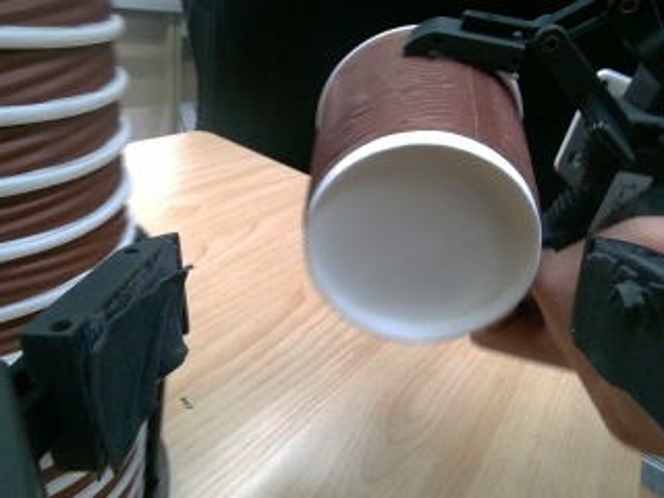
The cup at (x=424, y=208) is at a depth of 123 mm.
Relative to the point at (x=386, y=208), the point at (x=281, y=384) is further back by 156 mm.
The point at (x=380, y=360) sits 313 mm from the camera.
